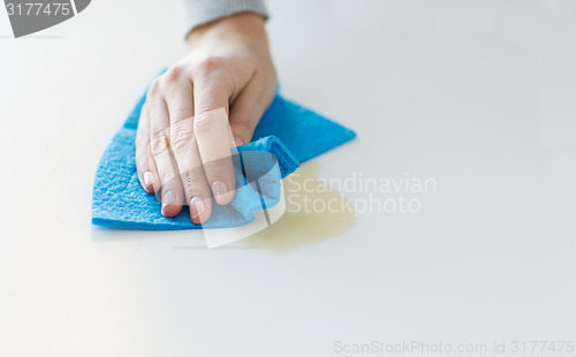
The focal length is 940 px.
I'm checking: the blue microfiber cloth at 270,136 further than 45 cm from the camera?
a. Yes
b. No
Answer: a. Yes
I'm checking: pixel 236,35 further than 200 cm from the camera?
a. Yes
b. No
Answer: b. No
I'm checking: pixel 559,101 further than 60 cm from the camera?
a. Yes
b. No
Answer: a. Yes
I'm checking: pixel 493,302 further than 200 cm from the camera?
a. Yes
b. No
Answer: b. No
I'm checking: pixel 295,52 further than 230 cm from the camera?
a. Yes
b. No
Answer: b. No
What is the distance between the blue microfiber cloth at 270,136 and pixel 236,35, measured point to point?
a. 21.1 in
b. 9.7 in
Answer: b. 9.7 in
